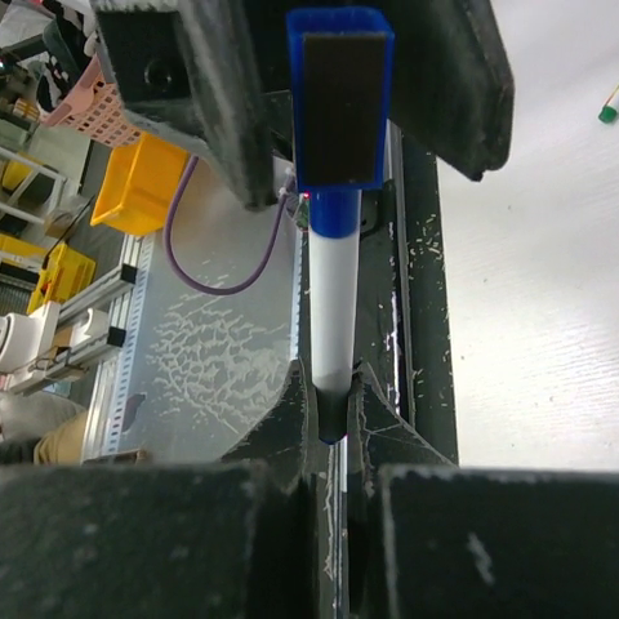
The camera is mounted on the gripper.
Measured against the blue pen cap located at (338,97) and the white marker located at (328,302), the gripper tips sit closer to the white marker.
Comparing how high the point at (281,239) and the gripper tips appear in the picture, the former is higher.
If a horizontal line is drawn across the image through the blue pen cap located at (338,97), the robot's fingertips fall below it.
